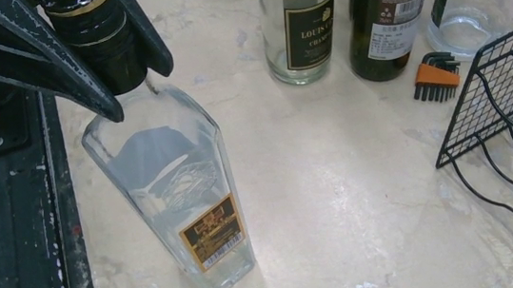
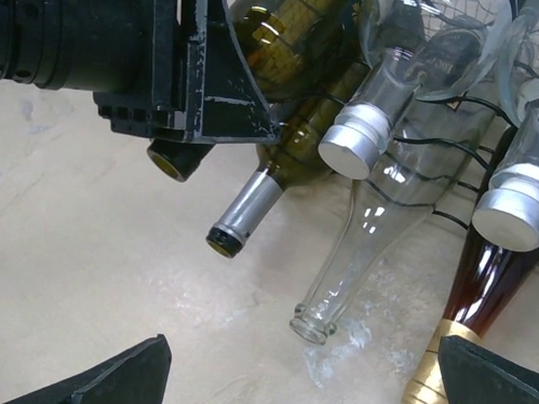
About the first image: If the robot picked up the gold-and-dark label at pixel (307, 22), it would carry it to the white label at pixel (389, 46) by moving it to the right in the frame.
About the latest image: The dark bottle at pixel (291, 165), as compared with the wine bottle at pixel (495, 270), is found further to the left in the image.
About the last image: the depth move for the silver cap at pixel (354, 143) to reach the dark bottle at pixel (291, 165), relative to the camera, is farther
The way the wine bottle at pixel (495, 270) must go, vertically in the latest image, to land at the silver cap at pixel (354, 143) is up.
